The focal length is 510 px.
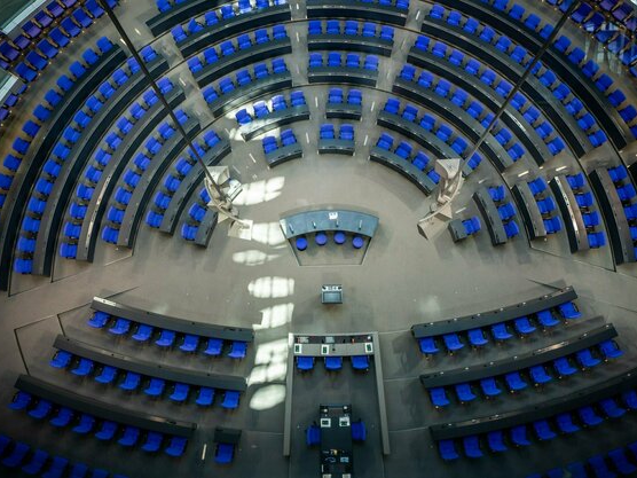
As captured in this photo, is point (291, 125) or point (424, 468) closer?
point (424, 468)

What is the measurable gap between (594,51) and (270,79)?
12.8 metres

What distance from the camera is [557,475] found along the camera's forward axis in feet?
55.6

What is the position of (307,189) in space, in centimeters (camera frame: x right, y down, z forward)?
(-44, -199, 2045)

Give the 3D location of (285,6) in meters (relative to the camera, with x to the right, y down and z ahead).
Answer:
(-1.35, -9.65, 20.95)

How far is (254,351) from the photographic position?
743 inches

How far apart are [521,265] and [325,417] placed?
9350 millimetres

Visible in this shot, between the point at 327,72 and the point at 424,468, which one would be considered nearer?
the point at 424,468

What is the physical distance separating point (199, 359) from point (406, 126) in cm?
1214

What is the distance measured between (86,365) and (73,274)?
3.56m

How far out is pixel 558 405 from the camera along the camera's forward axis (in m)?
17.6

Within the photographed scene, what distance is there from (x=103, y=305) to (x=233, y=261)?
5.01 m

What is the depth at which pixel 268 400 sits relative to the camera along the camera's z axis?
18.4 metres

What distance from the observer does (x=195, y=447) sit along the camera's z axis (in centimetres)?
1795

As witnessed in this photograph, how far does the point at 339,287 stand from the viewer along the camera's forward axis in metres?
19.2

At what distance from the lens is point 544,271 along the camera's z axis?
760 inches

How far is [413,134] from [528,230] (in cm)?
585

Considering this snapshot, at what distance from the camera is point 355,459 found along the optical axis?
695 inches

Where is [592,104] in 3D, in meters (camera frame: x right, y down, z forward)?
(10.52, -5.14, 19.41)

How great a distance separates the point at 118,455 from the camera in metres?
18.0
